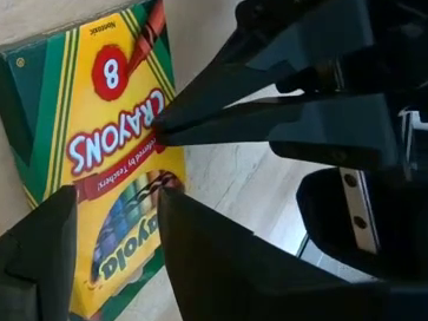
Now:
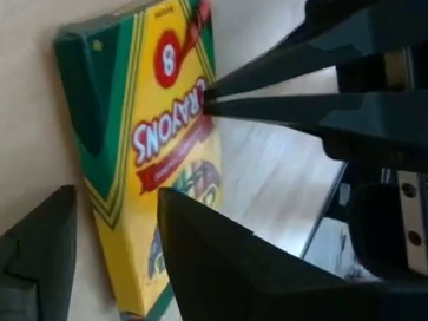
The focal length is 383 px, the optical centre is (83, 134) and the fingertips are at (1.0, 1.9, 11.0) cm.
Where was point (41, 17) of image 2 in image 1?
[39, 4]
